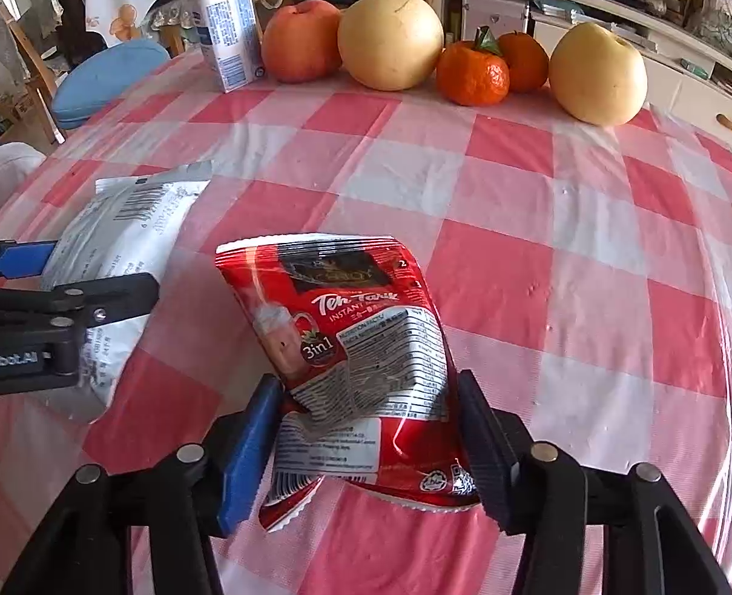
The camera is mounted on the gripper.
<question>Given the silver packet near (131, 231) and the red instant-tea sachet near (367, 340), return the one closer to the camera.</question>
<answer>red instant-tea sachet</answer>
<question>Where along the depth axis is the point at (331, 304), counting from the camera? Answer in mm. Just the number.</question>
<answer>117</answer>
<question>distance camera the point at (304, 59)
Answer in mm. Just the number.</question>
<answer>244</answer>
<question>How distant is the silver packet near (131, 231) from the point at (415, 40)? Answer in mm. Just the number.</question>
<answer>211</answer>
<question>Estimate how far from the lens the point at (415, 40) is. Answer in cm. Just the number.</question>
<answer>20.7</answer>
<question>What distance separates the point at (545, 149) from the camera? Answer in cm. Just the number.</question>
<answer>20.4</answer>
